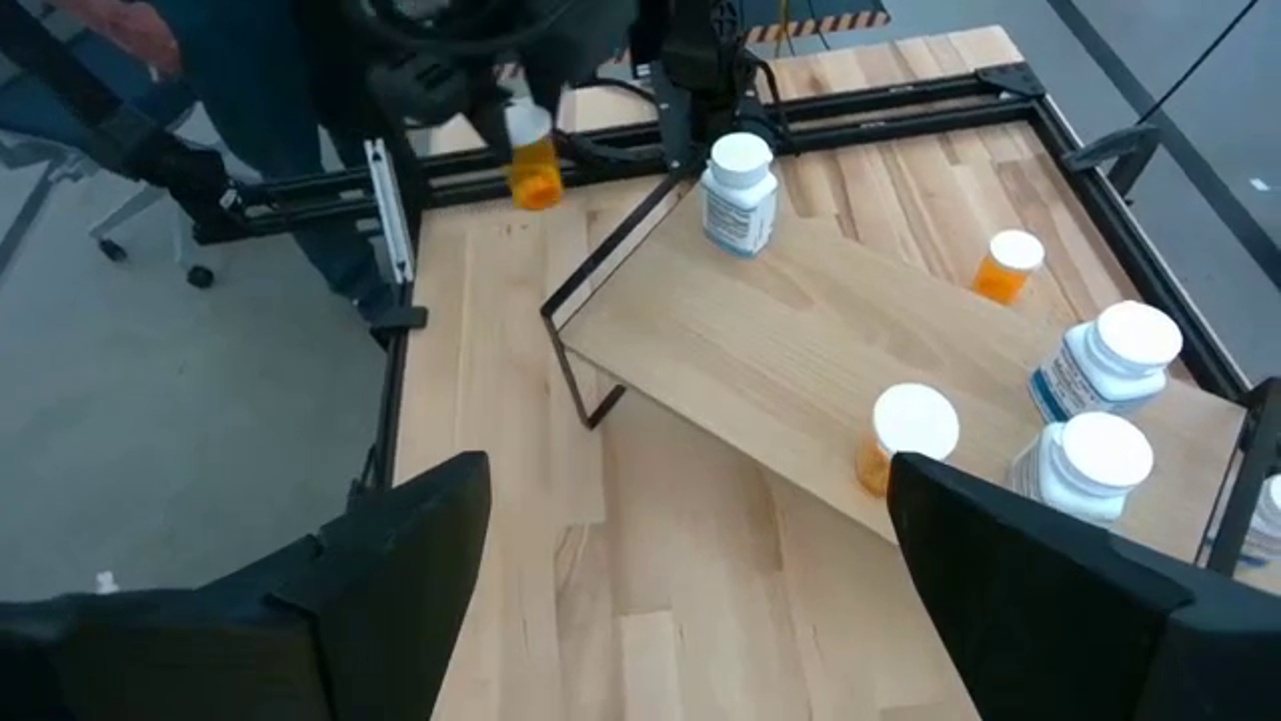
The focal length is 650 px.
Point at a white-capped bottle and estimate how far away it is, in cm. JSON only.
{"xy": [1083, 463], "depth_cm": 31.1}
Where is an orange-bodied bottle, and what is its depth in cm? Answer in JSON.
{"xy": [535, 187], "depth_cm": 49.7}
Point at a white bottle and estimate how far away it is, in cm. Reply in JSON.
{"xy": [741, 183], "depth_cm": 44.5}
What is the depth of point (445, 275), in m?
0.726
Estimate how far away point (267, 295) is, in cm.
189.7
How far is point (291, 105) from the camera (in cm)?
125.2
